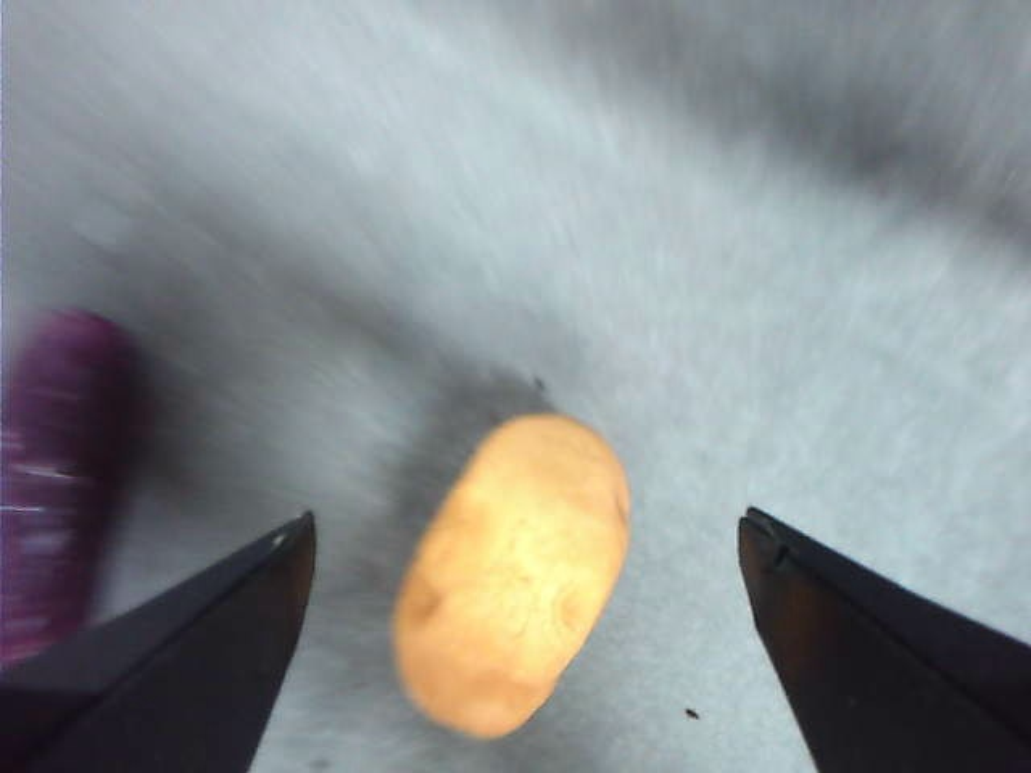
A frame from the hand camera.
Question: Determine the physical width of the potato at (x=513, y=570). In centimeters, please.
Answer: I'd put it at 5.3 centimeters.

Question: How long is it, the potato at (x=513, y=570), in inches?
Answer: around 3.6 inches

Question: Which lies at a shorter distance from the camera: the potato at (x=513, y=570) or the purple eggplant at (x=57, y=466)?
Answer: Pretty sure it's the potato.

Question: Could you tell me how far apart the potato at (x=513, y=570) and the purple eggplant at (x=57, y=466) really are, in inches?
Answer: About 5.7 inches.

